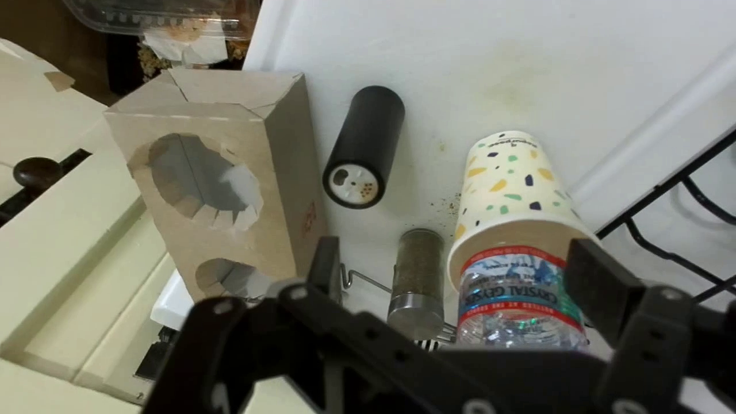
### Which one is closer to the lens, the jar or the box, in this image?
the box

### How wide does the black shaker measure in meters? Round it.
0.04 metres

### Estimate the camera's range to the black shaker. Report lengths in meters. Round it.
0.25 metres

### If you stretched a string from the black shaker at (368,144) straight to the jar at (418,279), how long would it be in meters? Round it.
0.14 metres

